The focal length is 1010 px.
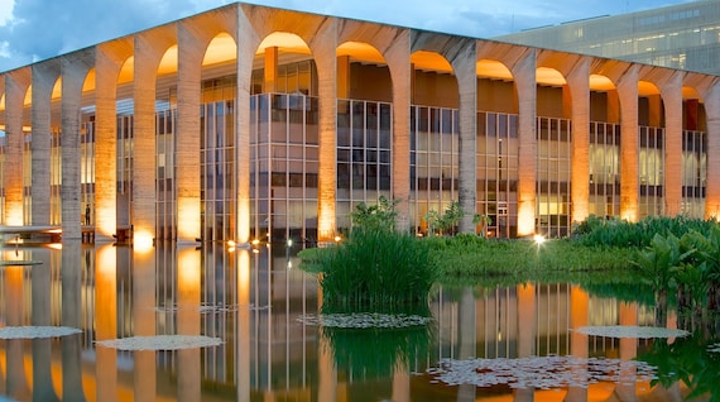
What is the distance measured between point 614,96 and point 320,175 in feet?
95.4

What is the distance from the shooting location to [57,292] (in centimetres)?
2026

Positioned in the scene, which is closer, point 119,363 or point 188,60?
point 119,363

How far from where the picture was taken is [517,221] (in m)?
56.1

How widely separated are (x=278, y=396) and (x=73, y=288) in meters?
13.2

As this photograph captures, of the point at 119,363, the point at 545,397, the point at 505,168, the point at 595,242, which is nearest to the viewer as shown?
the point at 545,397

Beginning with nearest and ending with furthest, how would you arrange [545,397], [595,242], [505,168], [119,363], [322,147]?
1. [545,397]
2. [119,363]
3. [595,242]
4. [322,147]
5. [505,168]

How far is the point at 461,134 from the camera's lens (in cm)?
5125

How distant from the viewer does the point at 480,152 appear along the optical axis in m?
57.2

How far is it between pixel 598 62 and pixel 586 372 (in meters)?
50.8

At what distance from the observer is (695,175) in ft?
227

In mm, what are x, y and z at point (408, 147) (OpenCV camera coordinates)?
(2386, -2632, 49246)

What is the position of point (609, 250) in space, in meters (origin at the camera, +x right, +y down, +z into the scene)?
(7.33, 1.46, 29.51)

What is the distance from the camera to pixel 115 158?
54724 mm

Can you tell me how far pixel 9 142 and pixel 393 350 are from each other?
5394 centimetres

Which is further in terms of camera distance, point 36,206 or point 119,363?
point 36,206

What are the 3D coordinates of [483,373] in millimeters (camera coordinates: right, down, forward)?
(1273, 1780, 10399)

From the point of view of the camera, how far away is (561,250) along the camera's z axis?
29.9 m

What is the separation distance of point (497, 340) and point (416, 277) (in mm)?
3763

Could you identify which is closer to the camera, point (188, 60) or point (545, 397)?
point (545, 397)

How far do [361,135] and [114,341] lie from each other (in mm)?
39668

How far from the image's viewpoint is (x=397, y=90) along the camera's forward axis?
158 ft

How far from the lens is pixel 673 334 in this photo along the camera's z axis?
1369cm
